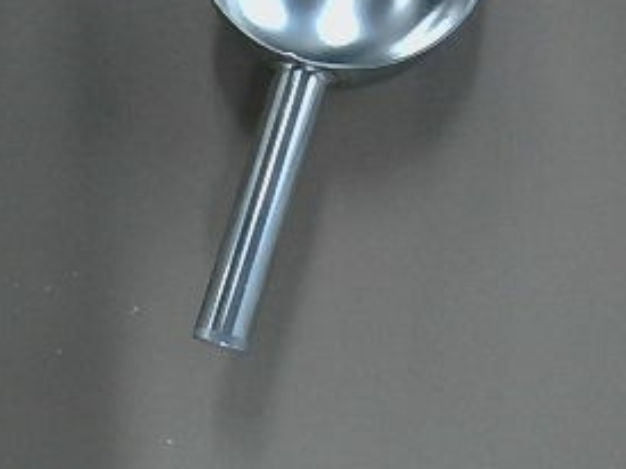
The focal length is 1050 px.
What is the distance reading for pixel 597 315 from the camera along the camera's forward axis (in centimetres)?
39.7

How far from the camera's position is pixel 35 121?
39.0 cm

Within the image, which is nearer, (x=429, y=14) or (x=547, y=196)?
(x=429, y=14)

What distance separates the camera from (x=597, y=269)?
39.8cm

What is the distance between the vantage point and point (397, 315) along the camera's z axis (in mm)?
393

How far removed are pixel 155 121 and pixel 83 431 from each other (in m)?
0.119

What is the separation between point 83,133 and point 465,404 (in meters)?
0.174

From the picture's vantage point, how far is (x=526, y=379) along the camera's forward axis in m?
0.394

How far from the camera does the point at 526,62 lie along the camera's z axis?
40.1cm

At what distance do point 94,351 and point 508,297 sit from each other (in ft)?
0.507

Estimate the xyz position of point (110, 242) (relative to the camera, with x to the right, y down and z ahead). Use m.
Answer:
(-0.076, 0.003, 0.389)

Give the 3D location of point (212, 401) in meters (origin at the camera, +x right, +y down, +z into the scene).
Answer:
(-0.037, 0.062, 0.387)

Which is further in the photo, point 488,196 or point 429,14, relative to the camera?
point 488,196

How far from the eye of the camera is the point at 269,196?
340mm

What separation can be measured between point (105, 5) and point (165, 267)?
101 millimetres

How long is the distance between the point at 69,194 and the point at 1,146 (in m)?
0.032

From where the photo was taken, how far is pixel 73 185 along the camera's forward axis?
1.277 ft

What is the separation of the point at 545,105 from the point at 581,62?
2.1 cm

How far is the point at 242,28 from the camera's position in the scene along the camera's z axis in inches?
13.72

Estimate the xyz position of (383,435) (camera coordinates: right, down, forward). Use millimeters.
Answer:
(26, 74, 390)
